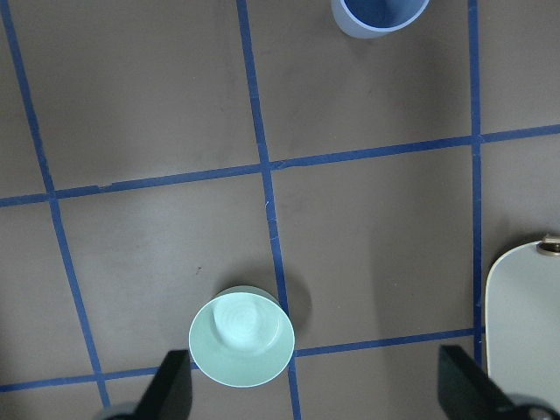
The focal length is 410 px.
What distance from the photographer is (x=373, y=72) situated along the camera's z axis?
43.3 cm

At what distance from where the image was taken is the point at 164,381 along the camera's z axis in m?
0.121

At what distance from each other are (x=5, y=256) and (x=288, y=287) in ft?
1.103

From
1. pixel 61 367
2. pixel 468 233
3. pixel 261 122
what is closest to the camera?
pixel 261 122

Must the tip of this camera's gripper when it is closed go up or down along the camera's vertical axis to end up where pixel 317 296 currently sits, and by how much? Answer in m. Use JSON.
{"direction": "down", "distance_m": 0.047}

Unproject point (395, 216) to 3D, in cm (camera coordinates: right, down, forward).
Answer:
(13.2, 0.8, 47.1)

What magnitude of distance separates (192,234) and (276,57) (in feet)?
0.717

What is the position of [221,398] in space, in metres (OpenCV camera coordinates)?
(-0.078, 0.244, 0.527)

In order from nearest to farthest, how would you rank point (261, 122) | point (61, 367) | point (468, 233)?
1. point (261, 122)
2. point (468, 233)
3. point (61, 367)

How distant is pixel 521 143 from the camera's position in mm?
453

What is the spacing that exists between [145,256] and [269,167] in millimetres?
180

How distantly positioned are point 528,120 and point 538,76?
4.7 cm

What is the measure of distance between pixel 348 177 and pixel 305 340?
0.693 ft

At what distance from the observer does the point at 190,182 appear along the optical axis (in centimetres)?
45.9

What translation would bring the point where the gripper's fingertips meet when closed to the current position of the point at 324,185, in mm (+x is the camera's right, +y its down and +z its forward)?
(36, -85, 302)

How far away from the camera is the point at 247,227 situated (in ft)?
1.551

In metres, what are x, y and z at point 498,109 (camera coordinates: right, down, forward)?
(0.236, -0.110, 0.444)

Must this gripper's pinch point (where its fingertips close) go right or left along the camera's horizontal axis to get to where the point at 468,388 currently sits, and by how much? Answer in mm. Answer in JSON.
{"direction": "right", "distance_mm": 44}

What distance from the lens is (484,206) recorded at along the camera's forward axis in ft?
1.540

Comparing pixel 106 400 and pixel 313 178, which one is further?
pixel 106 400

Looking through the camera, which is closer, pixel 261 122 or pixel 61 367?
pixel 261 122

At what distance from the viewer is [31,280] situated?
19.12 inches

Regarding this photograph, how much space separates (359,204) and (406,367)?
0.736ft

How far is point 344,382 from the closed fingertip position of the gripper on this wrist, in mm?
405

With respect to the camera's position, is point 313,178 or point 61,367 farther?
point 61,367

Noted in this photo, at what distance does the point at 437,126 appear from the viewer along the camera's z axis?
17.62 inches

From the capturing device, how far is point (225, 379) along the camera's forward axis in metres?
0.476
